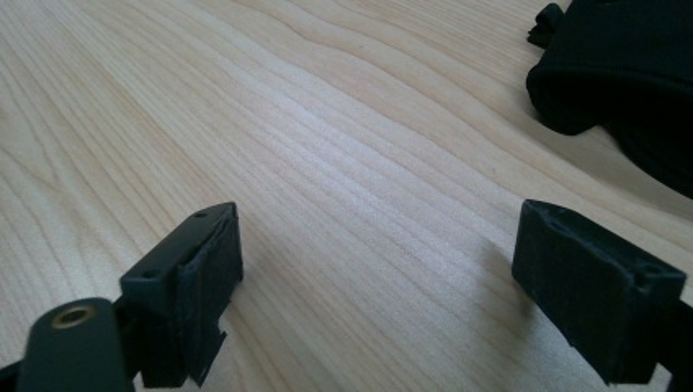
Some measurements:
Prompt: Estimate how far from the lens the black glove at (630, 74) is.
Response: The z-distance from the camera to the black glove at (630, 74) is 0.102 meters.

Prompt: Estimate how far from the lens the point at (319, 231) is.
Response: The z-distance from the camera to the point at (319, 231) is 0.109 meters.

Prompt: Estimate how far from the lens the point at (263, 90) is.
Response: The z-distance from the camera to the point at (263, 90) is 0.137 meters.

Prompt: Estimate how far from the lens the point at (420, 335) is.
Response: The z-distance from the camera to the point at (420, 335) is 0.094 meters.

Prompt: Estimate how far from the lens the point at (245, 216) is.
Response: The z-distance from the camera to the point at (245, 216) is 0.111 meters.

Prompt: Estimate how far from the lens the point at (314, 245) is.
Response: The z-distance from the camera to the point at (314, 245) is 0.106 meters.

